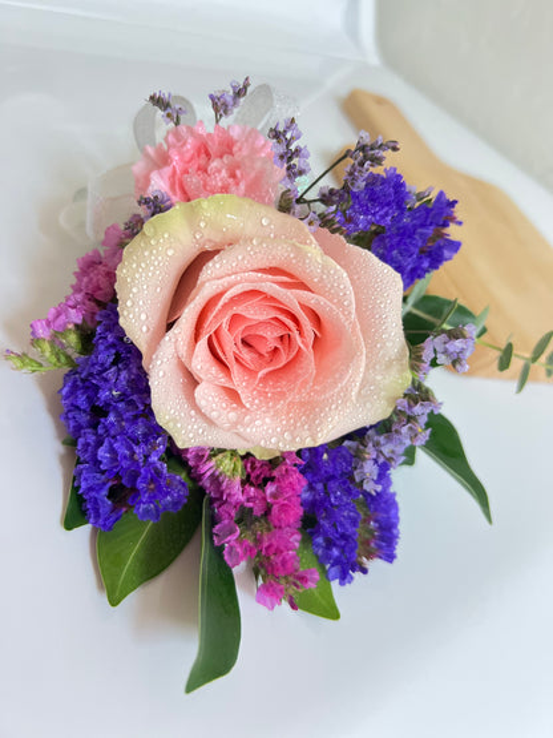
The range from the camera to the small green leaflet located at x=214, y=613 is 26.3 centimetres.
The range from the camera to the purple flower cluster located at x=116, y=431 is 26.0 centimetres.
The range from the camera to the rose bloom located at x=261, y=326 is 24.5 centimetres.
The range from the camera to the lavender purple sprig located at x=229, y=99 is 29.2 centimetres.
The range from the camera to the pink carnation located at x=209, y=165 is 27.3 centimetres.
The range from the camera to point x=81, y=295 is 27.5 centimetres.
